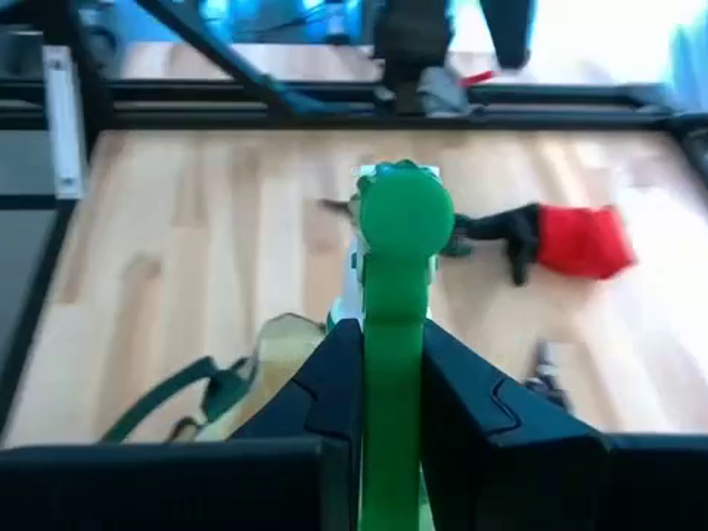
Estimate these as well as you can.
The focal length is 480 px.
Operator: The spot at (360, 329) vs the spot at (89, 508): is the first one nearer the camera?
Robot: Nope
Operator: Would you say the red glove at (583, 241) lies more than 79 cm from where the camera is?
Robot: Nope
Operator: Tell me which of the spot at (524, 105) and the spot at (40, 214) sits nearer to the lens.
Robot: The spot at (524, 105), it seems.
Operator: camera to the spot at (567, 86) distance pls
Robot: The spot at (567, 86) sits about 65.2 cm away.
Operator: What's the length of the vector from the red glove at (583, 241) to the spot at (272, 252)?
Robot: I get 30.5 cm.
